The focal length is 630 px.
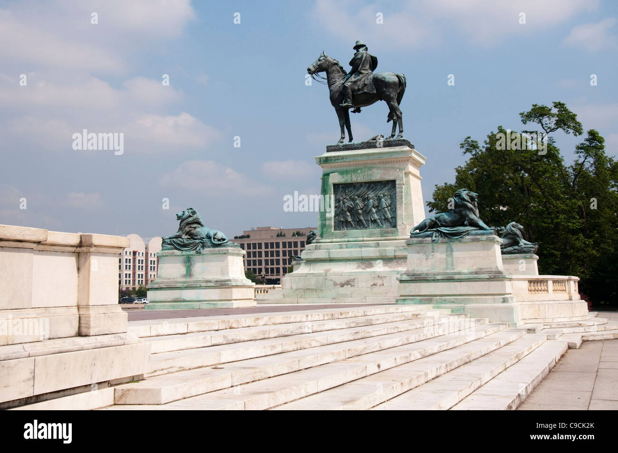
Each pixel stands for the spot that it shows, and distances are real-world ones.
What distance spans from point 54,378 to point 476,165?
1867 inches

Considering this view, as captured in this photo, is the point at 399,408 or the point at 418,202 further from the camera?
the point at 418,202

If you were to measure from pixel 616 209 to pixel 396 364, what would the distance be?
42.7 metres

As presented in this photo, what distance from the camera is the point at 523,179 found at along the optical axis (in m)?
46.0

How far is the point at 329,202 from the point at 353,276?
3725 mm

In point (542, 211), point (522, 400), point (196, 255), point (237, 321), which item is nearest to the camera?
point (522, 400)

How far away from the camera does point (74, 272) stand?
583cm

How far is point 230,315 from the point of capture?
40.0ft

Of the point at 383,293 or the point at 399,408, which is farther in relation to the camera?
the point at 383,293

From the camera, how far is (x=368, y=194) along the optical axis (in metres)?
24.7

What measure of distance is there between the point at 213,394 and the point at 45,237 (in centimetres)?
206

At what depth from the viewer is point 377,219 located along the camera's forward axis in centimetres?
2427

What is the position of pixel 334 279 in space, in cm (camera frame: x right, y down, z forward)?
(94, 191, 2297)

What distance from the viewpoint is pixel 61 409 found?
5035mm

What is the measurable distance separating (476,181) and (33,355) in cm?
4643

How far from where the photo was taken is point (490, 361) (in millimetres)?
10305

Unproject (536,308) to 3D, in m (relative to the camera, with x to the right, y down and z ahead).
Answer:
(7.00, 2.52, 19.48)

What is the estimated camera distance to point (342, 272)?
22953 mm

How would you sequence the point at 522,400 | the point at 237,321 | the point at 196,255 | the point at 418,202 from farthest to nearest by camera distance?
the point at 418,202, the point at 196,255, the point at 237,321, the point at 522,400

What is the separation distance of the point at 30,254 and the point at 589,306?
41244 millimetres

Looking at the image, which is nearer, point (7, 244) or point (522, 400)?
point (7, 244)
